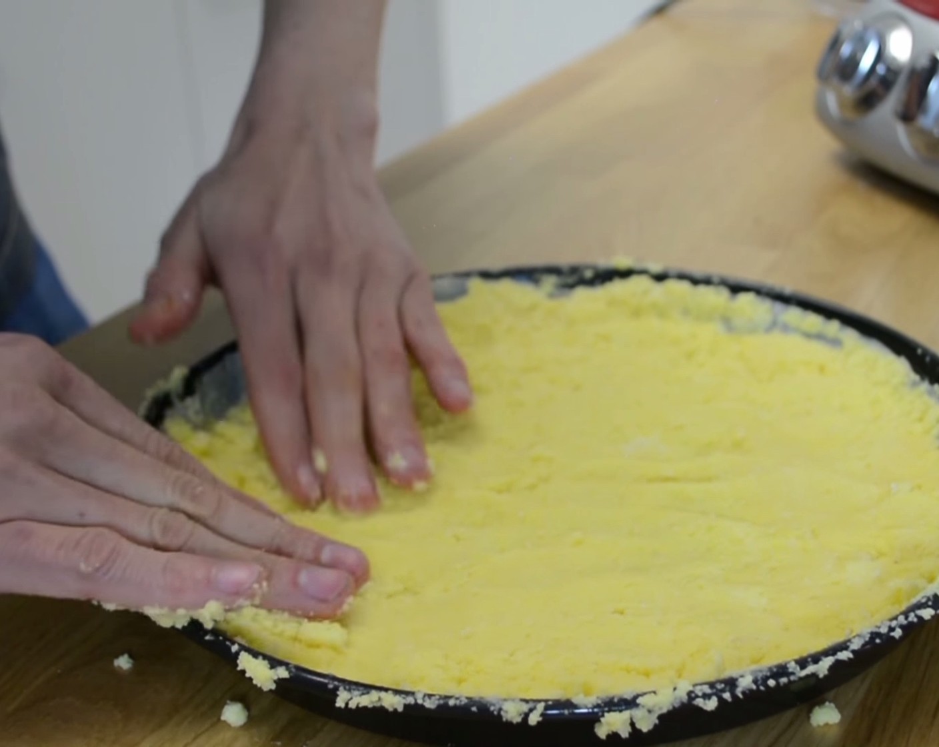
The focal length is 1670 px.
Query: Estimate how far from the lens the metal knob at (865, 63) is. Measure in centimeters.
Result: 75.0 cm
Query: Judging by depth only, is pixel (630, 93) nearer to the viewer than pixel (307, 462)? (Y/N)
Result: N
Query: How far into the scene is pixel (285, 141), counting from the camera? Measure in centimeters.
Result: 63.1 cm
